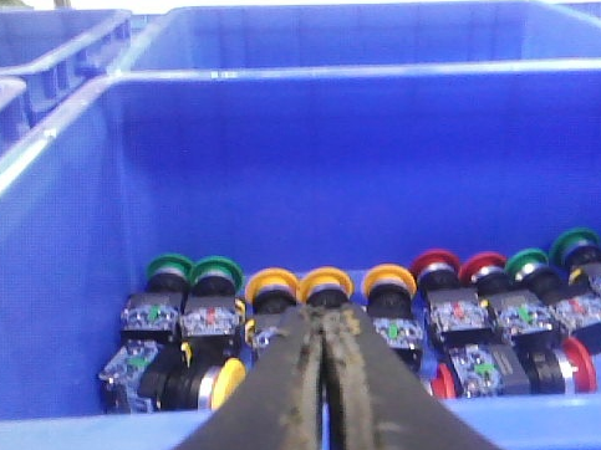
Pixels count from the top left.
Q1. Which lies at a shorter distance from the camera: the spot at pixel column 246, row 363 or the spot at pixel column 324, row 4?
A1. The spot at pixel column 246, row 363

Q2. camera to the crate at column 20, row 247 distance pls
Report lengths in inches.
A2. ~11 inches

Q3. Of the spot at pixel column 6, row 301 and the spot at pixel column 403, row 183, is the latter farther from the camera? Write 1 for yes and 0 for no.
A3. 1

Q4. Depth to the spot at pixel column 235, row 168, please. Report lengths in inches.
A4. ~17 inches

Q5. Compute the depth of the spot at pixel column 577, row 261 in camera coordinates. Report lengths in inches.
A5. ~17 inches

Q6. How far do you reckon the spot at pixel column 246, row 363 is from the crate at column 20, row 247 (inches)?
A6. ~7 inches

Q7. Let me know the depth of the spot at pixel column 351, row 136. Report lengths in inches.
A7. ~17 inches

